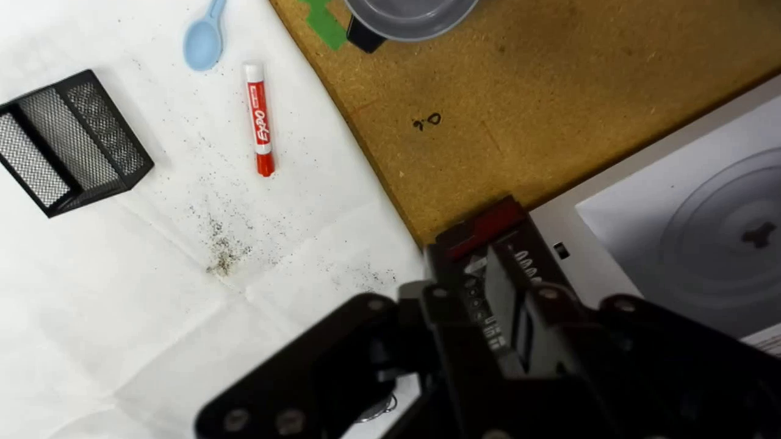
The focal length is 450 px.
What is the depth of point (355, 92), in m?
0.456
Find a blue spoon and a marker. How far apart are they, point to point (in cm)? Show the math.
Blue spoon: pixel (202, 37), depth ≈ 42.2 cm
Marker: pixel (253, 69), depth ≈ 42.7 cm
Gap across the image ≈ 5.4 cm
Depth gap = 42.7 − 42.2 = 0.5 cm
Total distance = √(gap across the image² + depth gap²) = √(5.4² + 0.5²) = 5.4 cm
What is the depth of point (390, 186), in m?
0.514
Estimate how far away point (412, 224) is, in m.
0.540
